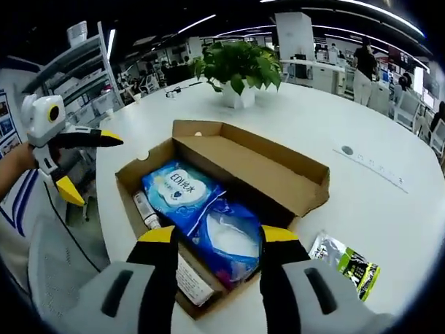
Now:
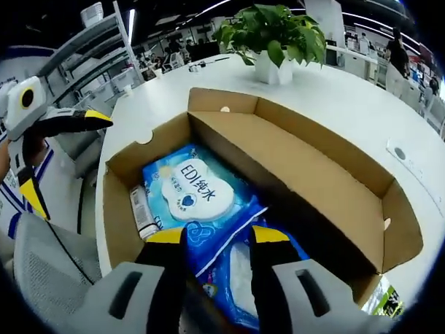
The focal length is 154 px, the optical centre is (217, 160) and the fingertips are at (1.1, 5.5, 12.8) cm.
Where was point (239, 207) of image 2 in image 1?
[210, 194]
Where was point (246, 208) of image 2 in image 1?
[213, 193]
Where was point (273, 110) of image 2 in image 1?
[233, 132]
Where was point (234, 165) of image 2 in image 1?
[205, 170]
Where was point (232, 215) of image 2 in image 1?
[206, 199]
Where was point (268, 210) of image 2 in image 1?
[226, 192]
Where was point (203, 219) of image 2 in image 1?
[188, 203]
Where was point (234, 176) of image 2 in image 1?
[205, 176]
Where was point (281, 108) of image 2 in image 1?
[239, 130]
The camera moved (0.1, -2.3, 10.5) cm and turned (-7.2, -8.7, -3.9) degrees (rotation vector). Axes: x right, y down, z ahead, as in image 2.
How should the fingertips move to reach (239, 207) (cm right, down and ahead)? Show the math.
Match in image 1: (210, 194)
Lens distortion: small
With the camera's turn undone = (210, 194) rotated by (7.2, 8.7, 3.9) degrees = (232, 174)
Parallax in y = 174 - 207 = -33 px
Pixels from centre = 174 - 160 = 14 px
Depth = (focal length * move down - pixels from centre * move ahead) / parallax = (154 * (-2.3) - 14 * 10.5) / (-33) = (-354.2 - 147) / (-33) = -501.2 / (-33) = 15.2 cm
Right of the camera ≈ 2.3 cm
Down from the camera ≈ 4.8 cm
From the fingertips = (right, down, depth) - fingertips = (2.3, 4.8, 15.2) - (1.1, 5.5, 12.8) = (1.2, -0.7, 2.4) cm
Would the fingertips close on that exact spot? no
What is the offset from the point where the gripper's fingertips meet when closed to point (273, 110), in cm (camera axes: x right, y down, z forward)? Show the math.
Match in image 1: (233, 132)
Lens distortion: too large to triangulate
Depth ≈ 26.4 cm
Right of the camera ≈ 10.4 cm
Down from the camera ≈ -9.4 cm
From the fingertips = (right, down, depth) - fingertips = (10.4, -9.4, 26.4) - (1.1, 5.5, 12.8) = (9.3, -14.9, 13.6) cm
Would the fingertips close on that exact spot? no
